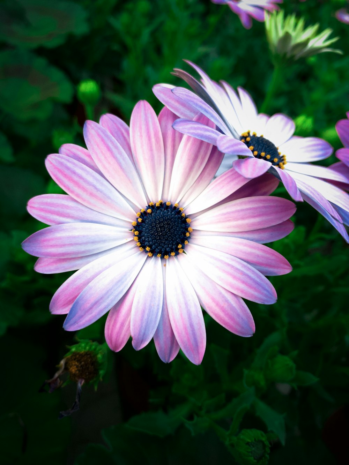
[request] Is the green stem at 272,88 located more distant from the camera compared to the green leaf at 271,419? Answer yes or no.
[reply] Yes
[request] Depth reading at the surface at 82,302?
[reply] 11.5 centimetres
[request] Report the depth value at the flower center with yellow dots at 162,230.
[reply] 13.5 centimetres
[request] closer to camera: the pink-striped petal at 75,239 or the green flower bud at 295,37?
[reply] The pink-striped petal
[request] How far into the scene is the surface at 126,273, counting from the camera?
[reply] 12.5 centimetres
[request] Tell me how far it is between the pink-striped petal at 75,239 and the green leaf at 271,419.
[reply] 8.1 centimetres
